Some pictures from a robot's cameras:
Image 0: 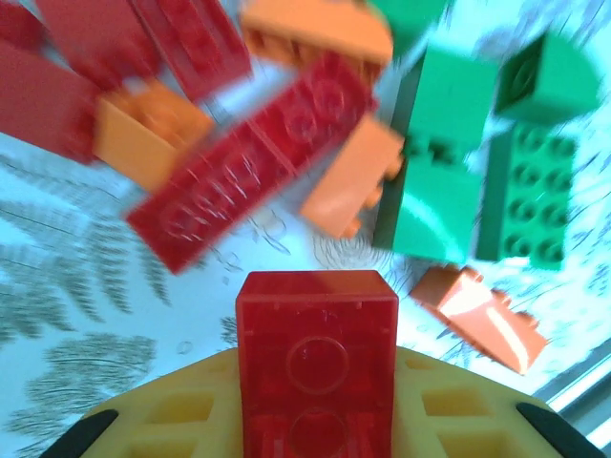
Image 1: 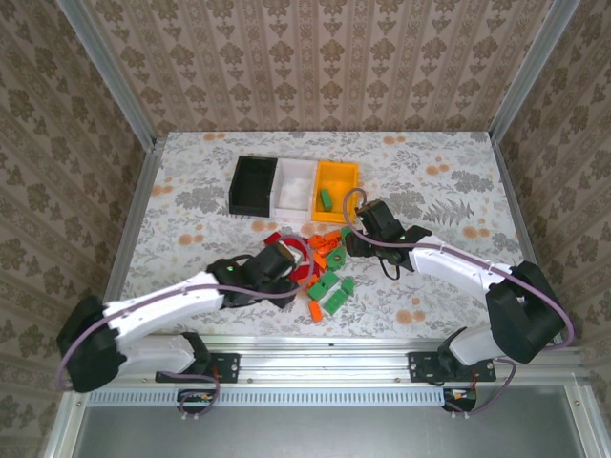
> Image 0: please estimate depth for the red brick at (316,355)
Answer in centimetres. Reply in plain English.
It's about 6.6 centimetres away.
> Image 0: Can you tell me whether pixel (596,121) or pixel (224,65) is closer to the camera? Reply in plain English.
I'd say pixel (224,65).
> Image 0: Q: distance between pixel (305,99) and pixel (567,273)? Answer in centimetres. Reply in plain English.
About 15.5 centimetres apart.
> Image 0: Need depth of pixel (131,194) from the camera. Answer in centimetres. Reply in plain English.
That's 17.1 centimetres.
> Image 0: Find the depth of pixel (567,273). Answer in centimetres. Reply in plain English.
18.6 centimetres from the camera.
